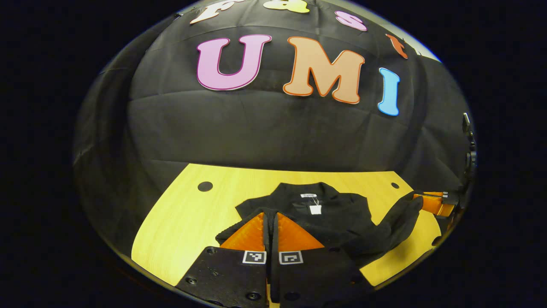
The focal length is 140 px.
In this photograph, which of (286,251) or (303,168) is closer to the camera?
(286,251)

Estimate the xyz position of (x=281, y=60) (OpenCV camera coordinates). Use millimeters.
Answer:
(32, -399, 380)

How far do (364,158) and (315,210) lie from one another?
0.46m

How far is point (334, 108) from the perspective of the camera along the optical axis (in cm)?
46.6

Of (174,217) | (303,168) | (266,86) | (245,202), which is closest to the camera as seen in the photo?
(174,217)

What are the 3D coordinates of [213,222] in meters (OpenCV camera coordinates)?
(-0.140, 0.179, 0.262)

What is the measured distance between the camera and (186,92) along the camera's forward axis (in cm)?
40.5

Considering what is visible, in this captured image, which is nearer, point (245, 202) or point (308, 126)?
point (245, 202)

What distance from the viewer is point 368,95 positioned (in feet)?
1.43

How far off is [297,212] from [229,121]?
16.57 inches

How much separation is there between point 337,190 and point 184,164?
2.139ft

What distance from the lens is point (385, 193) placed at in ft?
1.29

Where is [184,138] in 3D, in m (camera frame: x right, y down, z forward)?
(-0.374, -0.083, 0.481)

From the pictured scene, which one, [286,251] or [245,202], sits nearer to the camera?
[286,251]

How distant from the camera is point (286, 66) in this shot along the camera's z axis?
0.39 m

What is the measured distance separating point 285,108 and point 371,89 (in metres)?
0.43

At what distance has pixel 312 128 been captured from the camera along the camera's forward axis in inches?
19.80

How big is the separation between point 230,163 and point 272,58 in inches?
20.09

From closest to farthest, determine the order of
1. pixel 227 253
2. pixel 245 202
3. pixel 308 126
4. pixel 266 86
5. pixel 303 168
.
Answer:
pixel 227 253 < pixel 245 202 < pixel 266 86 < pixel 308 126 < pixel 303 168

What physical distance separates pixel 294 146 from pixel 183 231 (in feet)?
1.63

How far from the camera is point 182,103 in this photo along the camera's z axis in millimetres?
419

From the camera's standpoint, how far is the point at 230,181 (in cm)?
44.7

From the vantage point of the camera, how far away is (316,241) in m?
0.08
